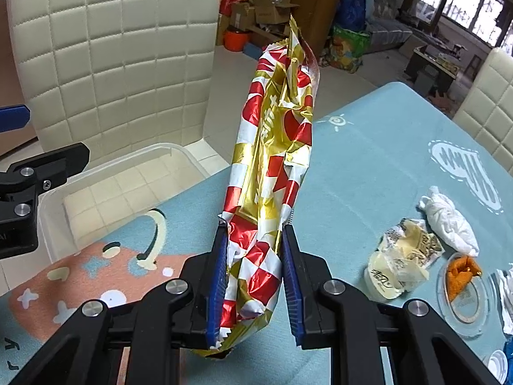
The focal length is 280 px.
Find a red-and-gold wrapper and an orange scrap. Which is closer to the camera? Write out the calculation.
Red-and-gold wrapper: at (270, 160), depth ~ 13.6 cm
Orange scrap: at (462, 269), depth ~ 19.4 cm
Compare the depths: 13.6 < 19.4
Closer to the camera: red-and-gold wrapper
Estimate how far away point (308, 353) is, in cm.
14.7
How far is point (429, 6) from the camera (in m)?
3.906
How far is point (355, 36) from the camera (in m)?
2.188
